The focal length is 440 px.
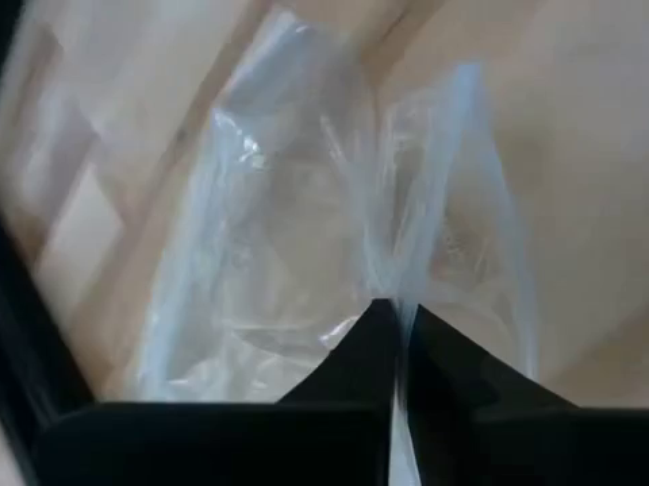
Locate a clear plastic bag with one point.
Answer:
(353, 257)

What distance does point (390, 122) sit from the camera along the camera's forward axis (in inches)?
5.25

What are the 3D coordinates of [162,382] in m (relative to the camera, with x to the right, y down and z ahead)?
(-0.075, 0.065, 0.206)

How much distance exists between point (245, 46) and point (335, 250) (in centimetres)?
8.4

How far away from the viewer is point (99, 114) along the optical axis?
21.7 cm

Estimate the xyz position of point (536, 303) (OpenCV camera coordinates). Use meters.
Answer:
(0.057, 0.016, 0.116)

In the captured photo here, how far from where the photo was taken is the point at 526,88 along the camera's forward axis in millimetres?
113

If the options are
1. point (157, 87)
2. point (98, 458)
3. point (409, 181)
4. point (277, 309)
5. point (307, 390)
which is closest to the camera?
point (98, 458)

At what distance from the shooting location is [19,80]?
255 millimetres

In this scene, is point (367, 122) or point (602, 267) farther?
point (367, 122)

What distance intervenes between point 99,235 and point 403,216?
0.166 metres

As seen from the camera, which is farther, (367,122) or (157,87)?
(157,87)

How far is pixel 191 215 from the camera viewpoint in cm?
18.6

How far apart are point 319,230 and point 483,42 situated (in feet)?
0.246

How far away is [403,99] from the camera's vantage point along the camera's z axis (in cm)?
13.1

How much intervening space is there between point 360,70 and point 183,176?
0.091 m

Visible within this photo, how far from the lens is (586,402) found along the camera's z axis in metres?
0.111

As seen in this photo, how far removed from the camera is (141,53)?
0.644 ft
